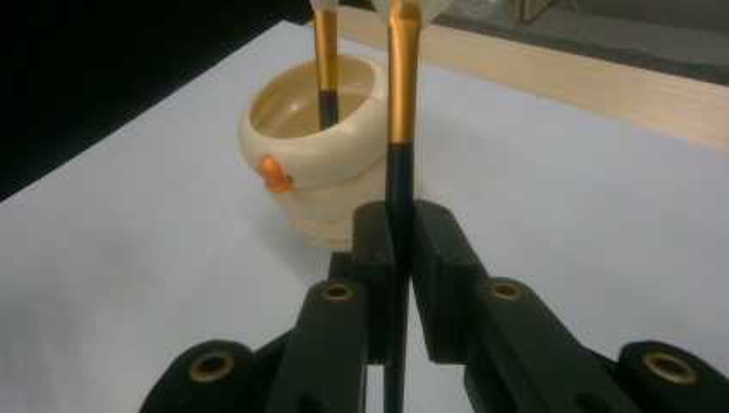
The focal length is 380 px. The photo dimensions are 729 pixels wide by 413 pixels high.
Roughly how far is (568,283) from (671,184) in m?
0.10

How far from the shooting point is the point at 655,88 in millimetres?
310

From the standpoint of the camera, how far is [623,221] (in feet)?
0.74

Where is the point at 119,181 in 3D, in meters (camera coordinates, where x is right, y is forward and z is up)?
(-0.257, 0.390, 0.026)

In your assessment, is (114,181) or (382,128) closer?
(382,128)

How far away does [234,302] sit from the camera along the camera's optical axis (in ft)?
0.85

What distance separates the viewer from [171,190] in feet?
1.18

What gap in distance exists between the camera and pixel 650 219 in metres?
0.22

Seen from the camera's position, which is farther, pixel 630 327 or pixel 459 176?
pixel 459 176

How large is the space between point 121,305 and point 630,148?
1.275 ft

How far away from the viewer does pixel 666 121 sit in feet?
0.94

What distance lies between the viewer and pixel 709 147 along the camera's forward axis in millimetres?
243

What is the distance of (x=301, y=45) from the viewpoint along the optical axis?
481 millimetres

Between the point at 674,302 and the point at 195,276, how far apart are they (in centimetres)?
30.4

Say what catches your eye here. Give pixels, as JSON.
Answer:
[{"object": "brush", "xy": [401, 128]}]

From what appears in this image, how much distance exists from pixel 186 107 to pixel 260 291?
303mm

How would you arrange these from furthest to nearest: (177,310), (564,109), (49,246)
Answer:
(49,246) → (564,109) → (177,310)

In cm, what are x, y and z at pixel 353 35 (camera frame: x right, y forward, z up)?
(-1.4, 49.9, 22.9)
